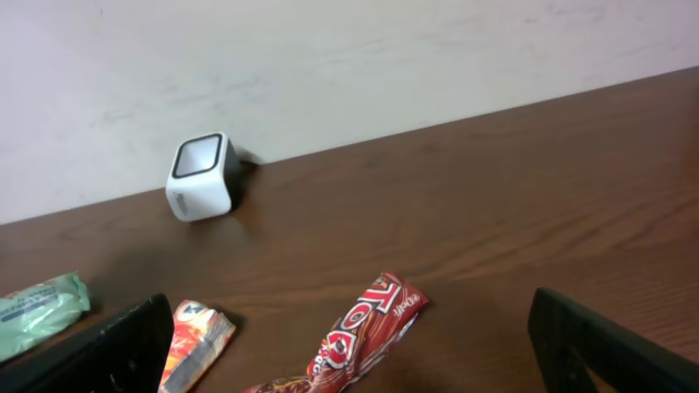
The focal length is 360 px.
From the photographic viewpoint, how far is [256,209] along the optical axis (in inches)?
19.71

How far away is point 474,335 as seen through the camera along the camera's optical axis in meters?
0.261

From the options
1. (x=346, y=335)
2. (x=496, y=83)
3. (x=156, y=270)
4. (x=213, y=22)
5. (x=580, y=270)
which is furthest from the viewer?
(x=496, y=83)

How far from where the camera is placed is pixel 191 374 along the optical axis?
275 millimetres

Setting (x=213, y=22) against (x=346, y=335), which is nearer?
(x=346, y=335)

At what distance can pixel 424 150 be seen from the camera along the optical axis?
52.6 centimetres

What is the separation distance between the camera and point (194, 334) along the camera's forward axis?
285 mm

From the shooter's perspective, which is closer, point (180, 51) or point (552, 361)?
point (552, 361)

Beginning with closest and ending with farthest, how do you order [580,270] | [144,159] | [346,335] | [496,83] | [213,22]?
[346,335] → [580,270] → [213,22] → [496,83] → [144,159]

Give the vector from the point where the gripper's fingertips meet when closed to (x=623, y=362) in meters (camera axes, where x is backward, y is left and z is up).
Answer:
(0.029, -0.052, 0.004)

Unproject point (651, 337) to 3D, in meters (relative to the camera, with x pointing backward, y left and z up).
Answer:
(-0.230, -0.200, -0.094)

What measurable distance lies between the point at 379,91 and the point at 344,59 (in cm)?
7.4

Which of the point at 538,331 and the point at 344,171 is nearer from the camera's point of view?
the point at 538,331

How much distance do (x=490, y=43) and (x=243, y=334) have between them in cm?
51.5

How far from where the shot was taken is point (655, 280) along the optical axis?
0.263 metres

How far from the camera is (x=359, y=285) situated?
0.332m

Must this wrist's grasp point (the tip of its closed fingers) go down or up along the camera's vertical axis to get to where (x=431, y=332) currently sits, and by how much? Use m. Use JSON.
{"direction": "down", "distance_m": 0.071}

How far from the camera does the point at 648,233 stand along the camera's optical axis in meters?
0.300

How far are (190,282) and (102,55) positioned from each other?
398 mm

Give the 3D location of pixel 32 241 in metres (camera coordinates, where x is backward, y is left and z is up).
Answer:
(-0.597, 0.535, -0.080)

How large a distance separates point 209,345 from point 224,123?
402mm

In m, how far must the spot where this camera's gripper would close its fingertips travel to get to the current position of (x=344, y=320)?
0.184

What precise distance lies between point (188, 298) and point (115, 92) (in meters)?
0.395

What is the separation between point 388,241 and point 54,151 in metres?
0.628

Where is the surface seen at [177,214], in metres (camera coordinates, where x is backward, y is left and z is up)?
(-0.504, 0.241, -0.028)

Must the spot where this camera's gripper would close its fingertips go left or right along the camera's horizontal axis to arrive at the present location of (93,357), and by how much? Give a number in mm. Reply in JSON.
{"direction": "left", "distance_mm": 47}

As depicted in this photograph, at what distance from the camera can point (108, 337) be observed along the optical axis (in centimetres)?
7.0
